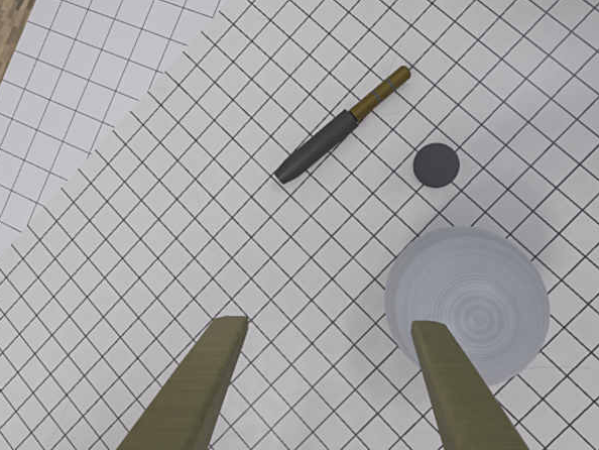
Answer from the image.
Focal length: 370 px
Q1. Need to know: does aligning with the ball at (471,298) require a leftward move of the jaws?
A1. no

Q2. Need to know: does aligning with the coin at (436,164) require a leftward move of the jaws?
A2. no

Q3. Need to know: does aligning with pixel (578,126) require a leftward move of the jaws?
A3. no

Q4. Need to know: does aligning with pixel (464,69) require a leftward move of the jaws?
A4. no

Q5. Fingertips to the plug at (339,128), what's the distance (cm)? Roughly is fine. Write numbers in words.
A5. nine centimetres

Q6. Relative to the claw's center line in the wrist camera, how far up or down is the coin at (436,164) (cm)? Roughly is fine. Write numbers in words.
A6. up two centimetres

